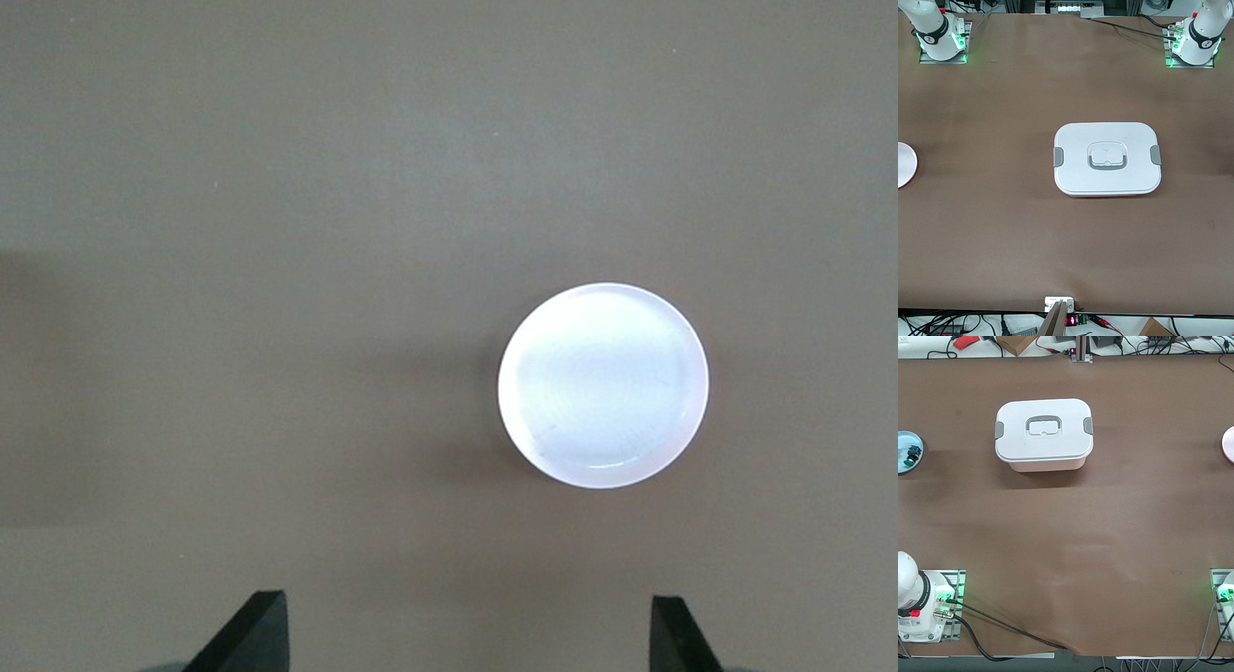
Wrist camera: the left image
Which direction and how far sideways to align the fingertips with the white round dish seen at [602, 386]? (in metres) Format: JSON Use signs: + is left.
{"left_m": -0.092}

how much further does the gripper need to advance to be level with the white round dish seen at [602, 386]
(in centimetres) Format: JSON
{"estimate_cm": 39.7}

